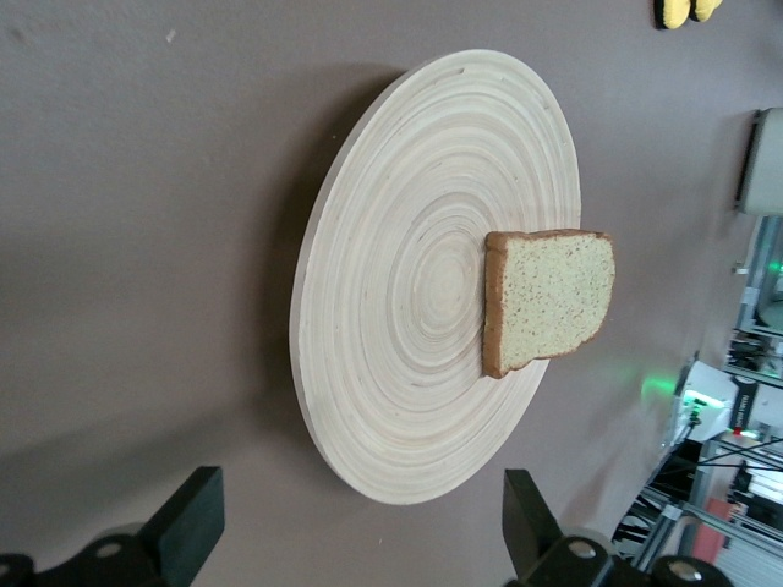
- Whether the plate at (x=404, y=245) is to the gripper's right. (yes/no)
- yes
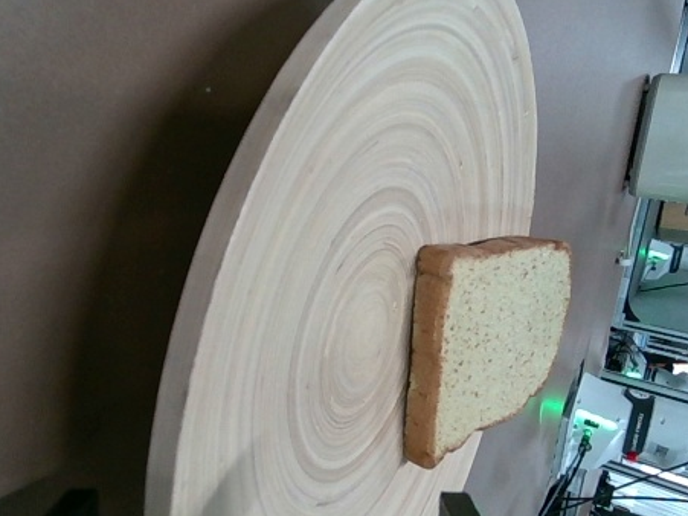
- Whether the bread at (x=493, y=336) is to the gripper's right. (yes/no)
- yes
